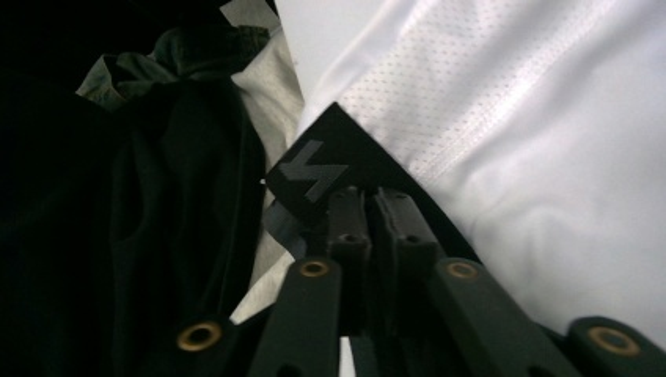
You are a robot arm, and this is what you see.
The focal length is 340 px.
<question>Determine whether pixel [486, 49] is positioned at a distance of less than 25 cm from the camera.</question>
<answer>Yes</answer>
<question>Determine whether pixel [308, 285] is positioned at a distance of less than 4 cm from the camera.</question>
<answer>No</answer>
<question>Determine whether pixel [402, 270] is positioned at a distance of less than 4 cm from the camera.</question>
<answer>No</answer>
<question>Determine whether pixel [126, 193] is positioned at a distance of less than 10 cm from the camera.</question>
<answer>No</answer>
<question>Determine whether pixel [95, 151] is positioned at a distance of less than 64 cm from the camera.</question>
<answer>Yes</answer>
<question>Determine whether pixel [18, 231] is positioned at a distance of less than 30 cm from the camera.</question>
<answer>Yes</answer>
